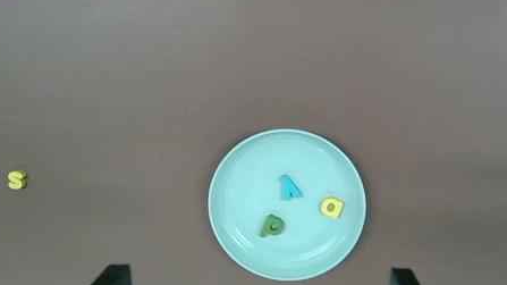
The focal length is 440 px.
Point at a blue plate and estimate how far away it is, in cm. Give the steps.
Pixel: (311, 241)
Edge pixels: (209, 204), (365, 204)
Apparent size = 365 - 209 = 156 px
Real size ≈ 19.7 cm
Distance from the camera = focal length * real size / apparent size = 440 * 19.7 / 156 = 55.6 cm
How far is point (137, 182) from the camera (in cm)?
58.5
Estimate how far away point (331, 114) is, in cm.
55.6
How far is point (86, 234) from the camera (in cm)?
60.0
